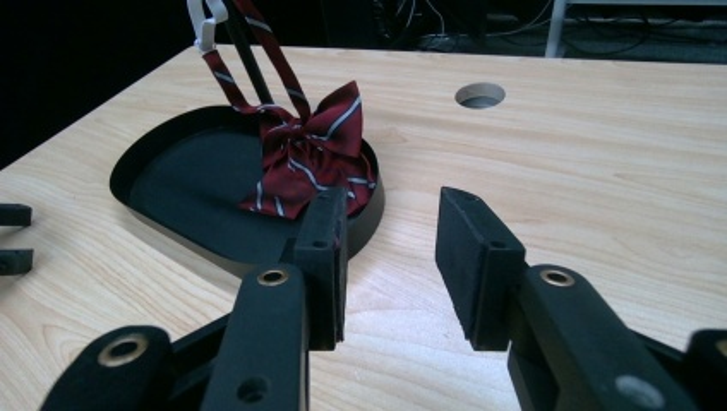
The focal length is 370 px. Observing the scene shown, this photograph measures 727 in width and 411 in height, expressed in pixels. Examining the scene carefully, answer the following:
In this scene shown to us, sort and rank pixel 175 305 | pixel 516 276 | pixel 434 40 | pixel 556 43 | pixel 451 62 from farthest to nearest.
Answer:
pixel 434 40 → pixel 556 43 → pixel 451 62 → pixel 175 305 → pixel 516 276

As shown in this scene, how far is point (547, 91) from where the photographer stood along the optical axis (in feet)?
1.204

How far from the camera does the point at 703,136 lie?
28.8cm

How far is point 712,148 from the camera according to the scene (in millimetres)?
278

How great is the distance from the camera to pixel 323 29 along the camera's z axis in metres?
1.500

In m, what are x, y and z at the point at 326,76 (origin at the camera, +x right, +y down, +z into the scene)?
(-0.047, -0.169, 0.487)

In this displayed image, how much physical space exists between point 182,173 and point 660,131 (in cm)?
44.5

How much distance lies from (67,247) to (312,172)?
25.0cm

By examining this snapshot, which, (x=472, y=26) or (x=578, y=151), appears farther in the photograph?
(x=472, y=26)

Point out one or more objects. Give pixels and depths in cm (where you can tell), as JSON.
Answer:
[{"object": "white clip", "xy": [204, 21]}, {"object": "black oval tray", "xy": [189, 178], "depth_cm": 38.6}, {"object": "dark red striped bow tie", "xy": [309, 153]}]

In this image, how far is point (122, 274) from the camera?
1.028ft

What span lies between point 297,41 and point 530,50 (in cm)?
104.1

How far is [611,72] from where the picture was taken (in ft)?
1.207

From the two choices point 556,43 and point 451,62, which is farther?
point 556,43

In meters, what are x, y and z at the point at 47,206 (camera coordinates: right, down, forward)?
(-0.352, 0.001, 0.412)

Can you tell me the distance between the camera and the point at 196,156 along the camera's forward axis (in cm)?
41.2

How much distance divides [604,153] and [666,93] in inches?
4.06

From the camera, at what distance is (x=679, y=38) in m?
1.520
